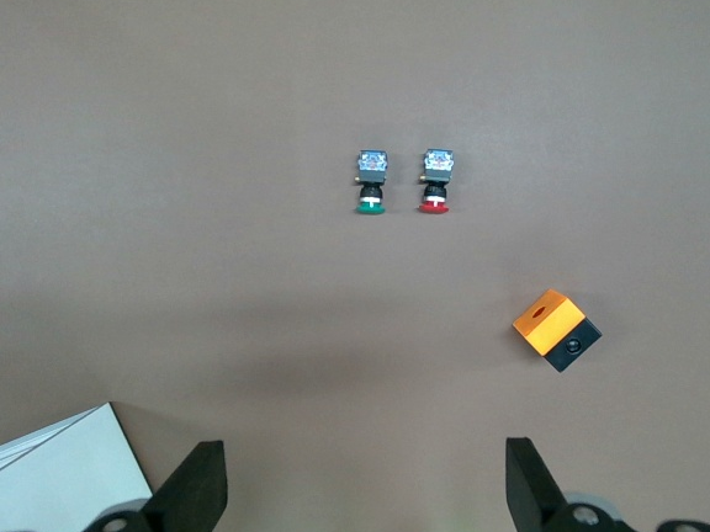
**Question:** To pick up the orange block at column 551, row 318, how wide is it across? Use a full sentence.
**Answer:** The orange block at column 551, row 318 has a width of 7 centimetres.

